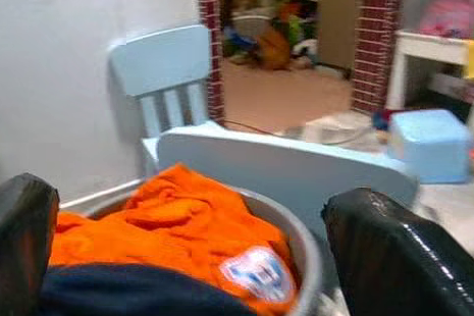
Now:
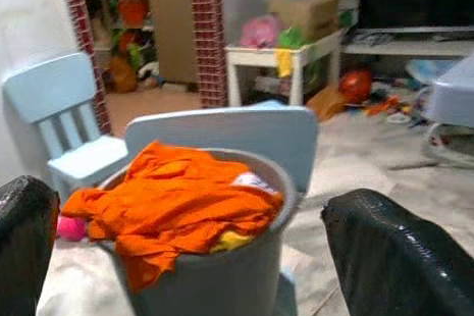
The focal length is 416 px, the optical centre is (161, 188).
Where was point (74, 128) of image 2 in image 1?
[178, 108]
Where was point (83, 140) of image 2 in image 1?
[185, 122]
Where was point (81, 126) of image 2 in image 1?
[186, 107]
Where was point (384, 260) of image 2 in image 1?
on the gripper
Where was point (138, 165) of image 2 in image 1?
[148, 192]
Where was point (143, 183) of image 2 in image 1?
[115, 229]
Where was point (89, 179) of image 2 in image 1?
hidden
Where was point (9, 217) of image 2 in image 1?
on the gripper
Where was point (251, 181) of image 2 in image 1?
[253, 269]
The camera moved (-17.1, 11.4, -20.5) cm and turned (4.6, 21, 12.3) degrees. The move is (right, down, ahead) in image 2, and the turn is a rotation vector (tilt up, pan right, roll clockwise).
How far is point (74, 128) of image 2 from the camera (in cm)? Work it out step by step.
Match in image 1: (178, 108)
Lens distortion: small
Corrected for the turn = (178, 108) rotated by (-4.6, -21, -12.3) degrees = (7, 154)
Shift in x = 7 - 74 = -67 px
Pixels from centre = 7 - 161 = -154 px
Depth = (focal length * move right - pixels from centre * move ahead) / shift = (416 * (-17.1) - (-154) * (-20.5)) / (-67) = (-7113.6 - 3157) / (-67) = -10270.6 / (-67) = 153.3 cm
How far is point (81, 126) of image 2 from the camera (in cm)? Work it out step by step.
Match in image 1: (186, 107)
Lens distortion: small
Corrected for the turn = (186, 107) rotated by (-4.6, -21, -12.3) degrees = (16, 151)
Shift in x = 16 - 81 = -65 px
Pixels from centre = 16 - 161 = -145 px
Depth = (focal length * move right - pixels from centre * move ahead) / shift = (416 * (-17.1) - (-145) * (-20.5)) / (-65) = (-7113.6 - 2972.5) / (-65) = -10086.1 / (-65) = 155.2 cm
